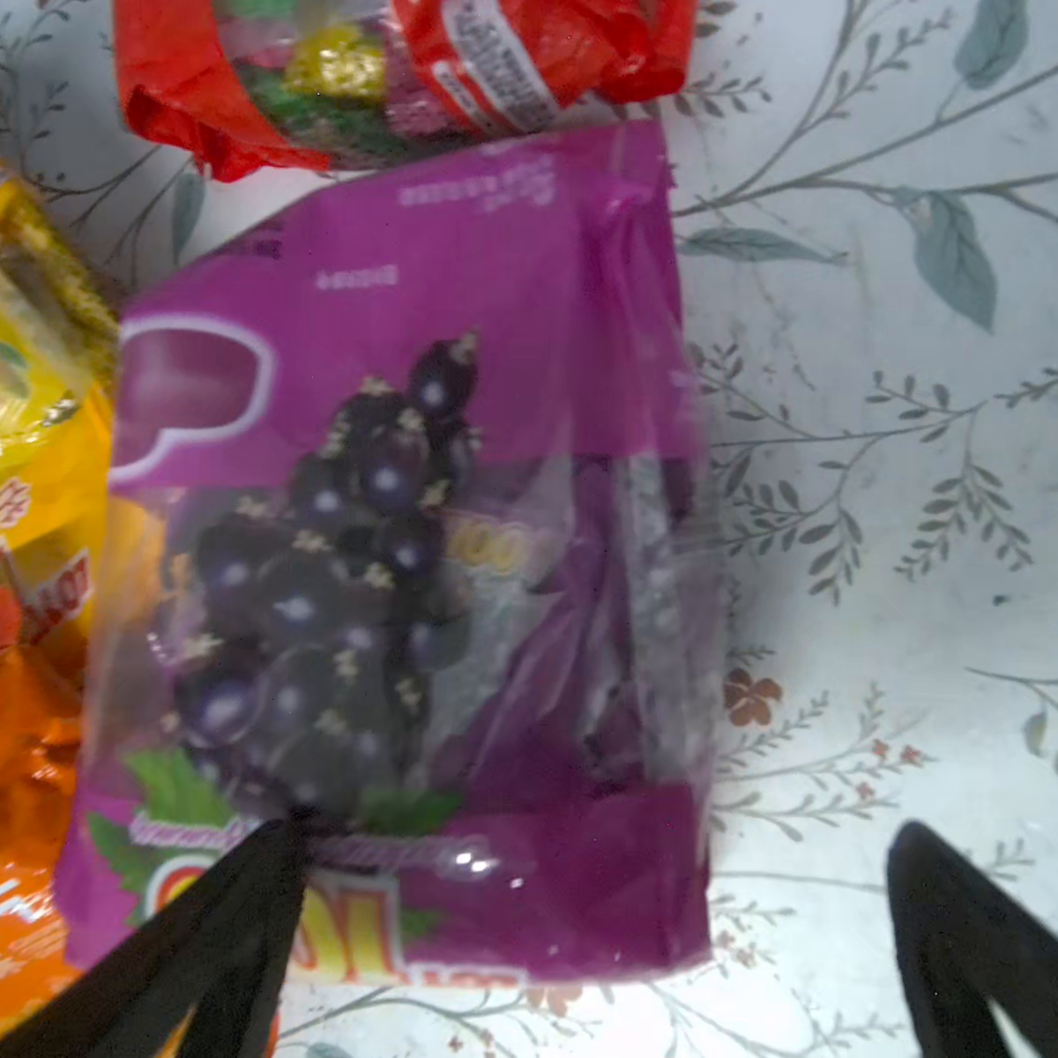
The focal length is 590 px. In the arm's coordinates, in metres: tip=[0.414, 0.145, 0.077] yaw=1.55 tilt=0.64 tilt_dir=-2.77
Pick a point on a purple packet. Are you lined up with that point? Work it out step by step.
Purple packet: at (410, 597)
Spot straight below the gripper: (588, 853)
Offset right in the image ≈ -0.029 m
Offset up in the image ≈ 0.038 m
Image right, in the arm's axes = (cos(yaw), sin(yaw)) = (cos(1.55), sin(1.55)) = (0.021, 1.000)
Image up, in the arm's axes = (-sin(yaw), cos(yaw)) = (-1.000, 0.021)
Move = offset right × image right + offset up × image up = -0.029 × (0.021, 1.000) + 0.038 × (-1.000, 0.021) = (-0.039, -0.028) m
New position = tip + move = (0.414, 0.145) + (-0.039, -0.028) = (0.375, 0.117) m
Length of the move = √((-0.039)² + (-0.028)²) = 0.048 m
Lined up (within 0.02 m)? 0.048 ≥ 0.02, so no
